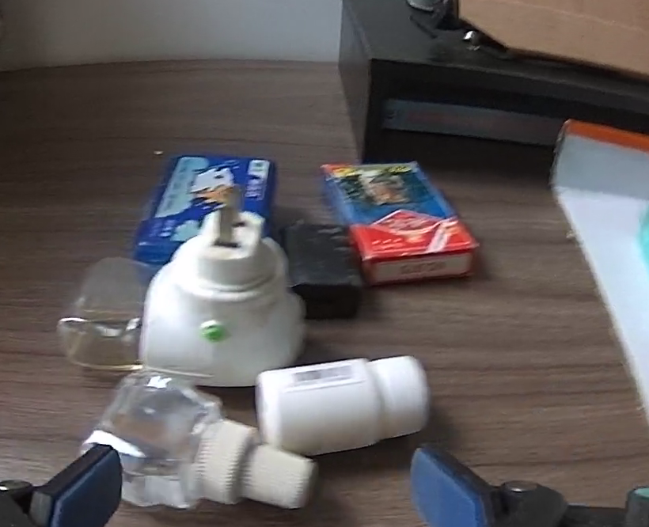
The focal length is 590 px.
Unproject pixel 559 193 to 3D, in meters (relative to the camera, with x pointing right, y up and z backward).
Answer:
(0.158, 0.049, -0.374)

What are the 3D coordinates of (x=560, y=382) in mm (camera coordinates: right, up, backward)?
(108, -51, -249)

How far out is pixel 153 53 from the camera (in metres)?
0.53

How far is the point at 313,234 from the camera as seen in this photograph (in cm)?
28.3

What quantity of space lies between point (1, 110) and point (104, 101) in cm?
9.3

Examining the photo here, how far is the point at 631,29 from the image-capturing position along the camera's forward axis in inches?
13.99

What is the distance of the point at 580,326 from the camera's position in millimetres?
278

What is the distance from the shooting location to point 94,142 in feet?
1.28

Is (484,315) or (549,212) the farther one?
(549,212)

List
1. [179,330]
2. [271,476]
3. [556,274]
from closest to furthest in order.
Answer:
1. [271,476]
2. [179,330]
3. [556,274]

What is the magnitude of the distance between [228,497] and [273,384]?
1.62 inches

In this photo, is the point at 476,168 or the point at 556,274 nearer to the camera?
the point at 556,274

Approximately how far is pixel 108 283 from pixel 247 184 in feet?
0.30

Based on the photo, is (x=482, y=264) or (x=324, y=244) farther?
(x=482, y=264)

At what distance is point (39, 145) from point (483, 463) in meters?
0.36

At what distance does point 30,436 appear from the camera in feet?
0.67

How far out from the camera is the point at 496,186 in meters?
0.38

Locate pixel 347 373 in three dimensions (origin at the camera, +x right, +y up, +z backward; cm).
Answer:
(0.8, -3.8, -20.3)

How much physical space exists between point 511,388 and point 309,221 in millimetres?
146

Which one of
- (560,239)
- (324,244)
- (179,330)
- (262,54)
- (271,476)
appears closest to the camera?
(271,476)

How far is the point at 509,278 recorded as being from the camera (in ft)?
1.00

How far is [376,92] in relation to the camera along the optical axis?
344mm

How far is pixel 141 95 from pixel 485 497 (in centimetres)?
44.0
